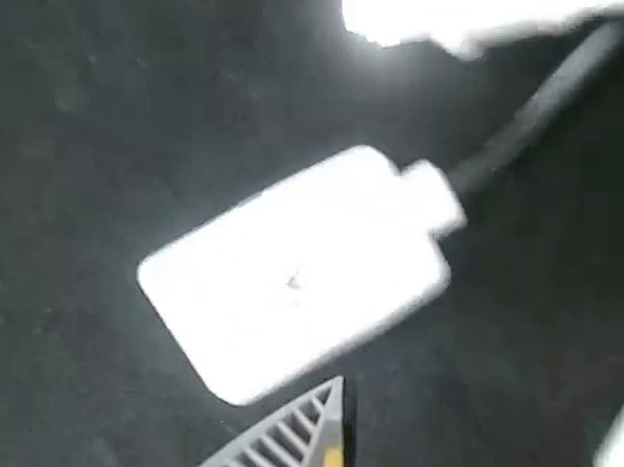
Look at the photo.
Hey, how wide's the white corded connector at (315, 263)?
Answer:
Around 0.032m.
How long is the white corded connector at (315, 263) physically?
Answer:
Around 0.056m.
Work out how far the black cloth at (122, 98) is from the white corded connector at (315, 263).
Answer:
Around 0.054m.
